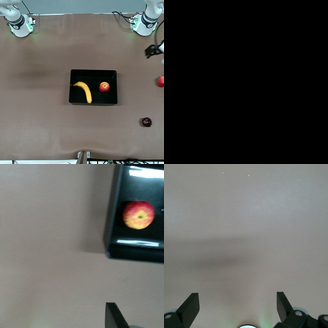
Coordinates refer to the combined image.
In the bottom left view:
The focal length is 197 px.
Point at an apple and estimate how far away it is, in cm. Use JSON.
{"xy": [138, 215], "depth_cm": 48.4}
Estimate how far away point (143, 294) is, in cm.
61.7
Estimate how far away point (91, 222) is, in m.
0.561
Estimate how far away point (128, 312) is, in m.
0.637
